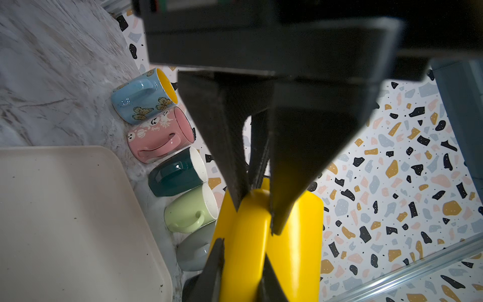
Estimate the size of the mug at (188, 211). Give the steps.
Real size: about 12.1 cm
Edges: (166, 224), (214, 198)
Apparent size = sqrt((214 - 166)^2 + (224 - 198)^2) = 55 px
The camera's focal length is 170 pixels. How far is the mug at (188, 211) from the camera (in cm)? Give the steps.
Distance from the camera = focal length * real size / apparent size = 170 * 12.1 / 55 = 37.4 cm
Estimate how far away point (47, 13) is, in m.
0.295
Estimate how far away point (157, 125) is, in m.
0.351
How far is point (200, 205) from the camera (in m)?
0.357
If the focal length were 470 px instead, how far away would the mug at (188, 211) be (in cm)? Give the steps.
Distance from the camera = focal length * real size / apparent size = 470 * 12.1 / 55 = 103.4 cm
